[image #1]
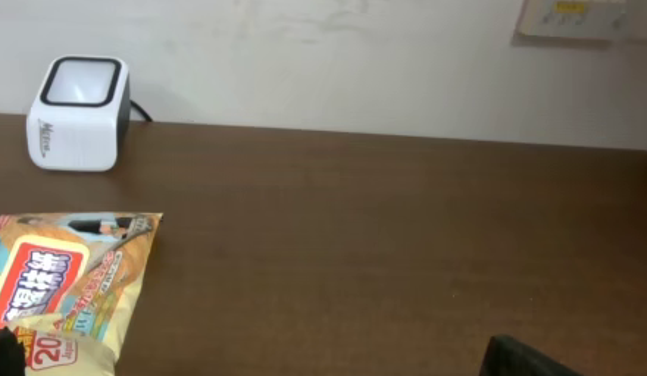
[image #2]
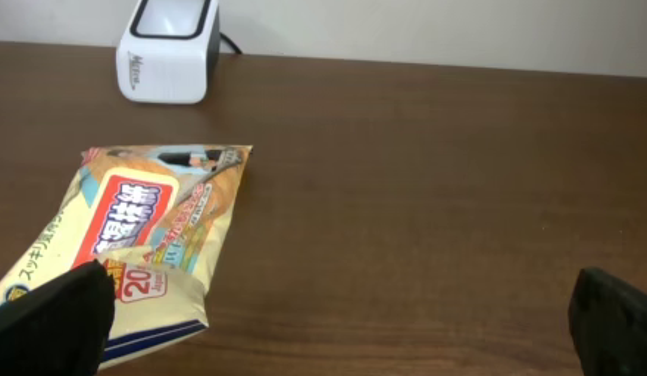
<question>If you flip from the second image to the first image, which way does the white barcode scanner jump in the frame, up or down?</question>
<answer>Down.</answer>
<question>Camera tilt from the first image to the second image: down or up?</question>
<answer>Down.</answer>
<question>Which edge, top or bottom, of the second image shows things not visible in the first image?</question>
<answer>Bottom.</answer>
